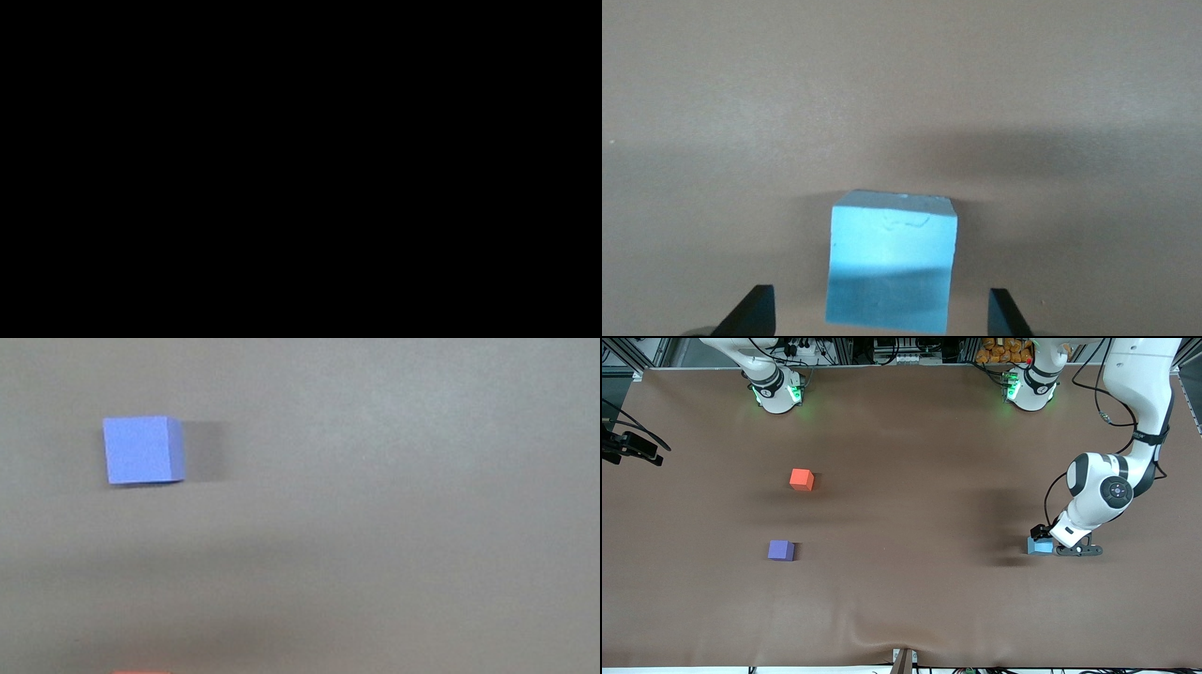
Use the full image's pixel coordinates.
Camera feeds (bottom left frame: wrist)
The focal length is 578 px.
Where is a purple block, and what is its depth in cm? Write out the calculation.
Location: (145, 448)
Edges: (104, 453), (184, 447)
Size in the image = sqrt((184 - 104)^2 + (453 - 447)^2) = 80 px
Actual size ≈ 7.6 cm
Depth = focal length * actual size / size in the image = 578 * 7.6 / 80 = 54.9 cm
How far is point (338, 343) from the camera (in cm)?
56.5
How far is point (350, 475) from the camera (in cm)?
58.7
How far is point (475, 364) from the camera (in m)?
0.567
